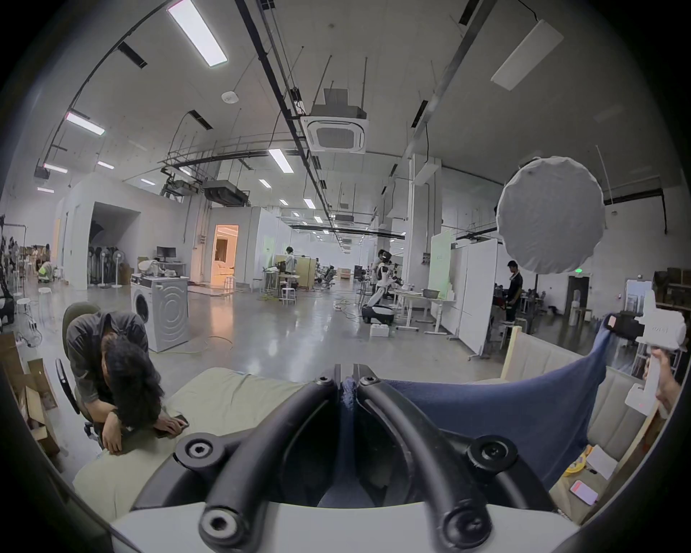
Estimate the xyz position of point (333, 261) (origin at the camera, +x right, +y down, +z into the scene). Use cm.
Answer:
(-43.8, -57.3, 739.3)

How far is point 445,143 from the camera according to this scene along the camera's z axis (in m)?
4.576

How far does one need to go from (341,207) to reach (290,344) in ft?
20.283

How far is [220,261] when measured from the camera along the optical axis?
256.40 inches

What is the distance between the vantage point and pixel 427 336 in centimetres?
366.4

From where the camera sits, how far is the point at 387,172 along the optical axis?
22.343ft

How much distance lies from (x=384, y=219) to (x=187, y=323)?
685.4 centimetres

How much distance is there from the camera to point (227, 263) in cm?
655.6

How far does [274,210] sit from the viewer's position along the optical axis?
7484mm

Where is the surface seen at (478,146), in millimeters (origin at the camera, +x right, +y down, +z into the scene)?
(3717, -3666, 4193)

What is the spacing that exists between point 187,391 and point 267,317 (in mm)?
3366

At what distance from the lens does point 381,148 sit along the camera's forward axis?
5.616 meters

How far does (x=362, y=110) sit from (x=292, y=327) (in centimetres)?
386.7

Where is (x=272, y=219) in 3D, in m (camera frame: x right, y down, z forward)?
(-2.728, -2.169, 7.179)

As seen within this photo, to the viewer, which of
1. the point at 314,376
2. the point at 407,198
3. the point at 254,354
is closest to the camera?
the point at 314,376

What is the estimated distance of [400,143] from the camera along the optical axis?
5.206 meters

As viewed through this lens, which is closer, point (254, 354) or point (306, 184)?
point (254, 354)

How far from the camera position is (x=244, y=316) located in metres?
3.756

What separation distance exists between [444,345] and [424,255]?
3.312 metres

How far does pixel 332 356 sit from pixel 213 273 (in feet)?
19.421

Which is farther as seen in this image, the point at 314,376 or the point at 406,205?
the point at 406,205

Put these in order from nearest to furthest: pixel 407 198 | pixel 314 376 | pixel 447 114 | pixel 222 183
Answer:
pixel 314 376 → pixel 447 114 → pixel 222 183 → pixel 407 198

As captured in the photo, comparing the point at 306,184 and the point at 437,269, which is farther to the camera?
the point at 306,184
